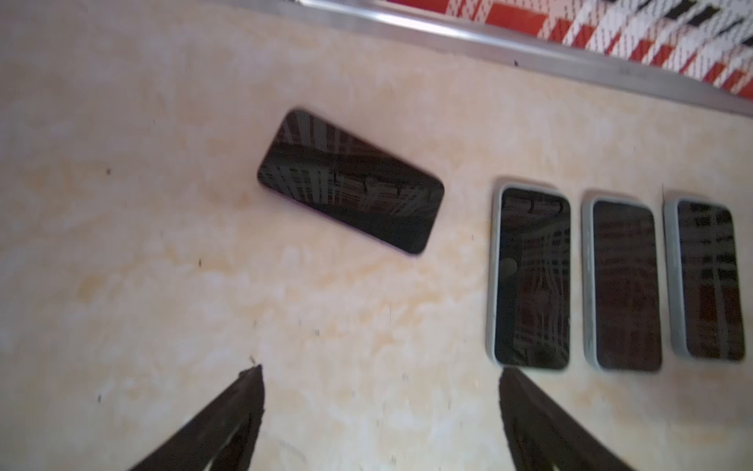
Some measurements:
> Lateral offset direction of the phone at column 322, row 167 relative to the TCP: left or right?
Left.
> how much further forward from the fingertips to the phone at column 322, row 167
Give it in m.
~0.156 meters.
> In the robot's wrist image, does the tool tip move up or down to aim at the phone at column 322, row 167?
Up.
